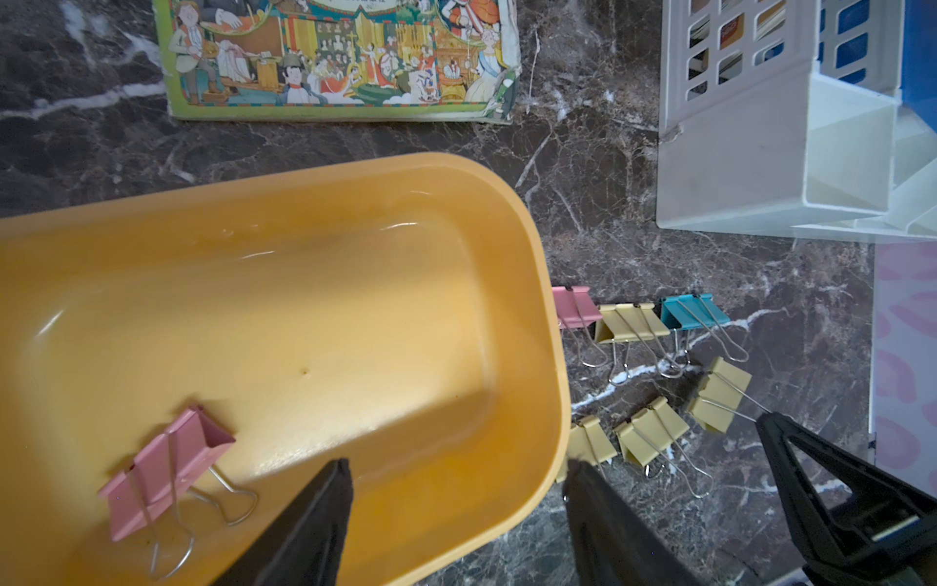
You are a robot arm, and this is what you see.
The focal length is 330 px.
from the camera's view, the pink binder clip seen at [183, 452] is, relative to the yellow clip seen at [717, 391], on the left.
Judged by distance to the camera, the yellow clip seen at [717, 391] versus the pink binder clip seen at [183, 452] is farther.
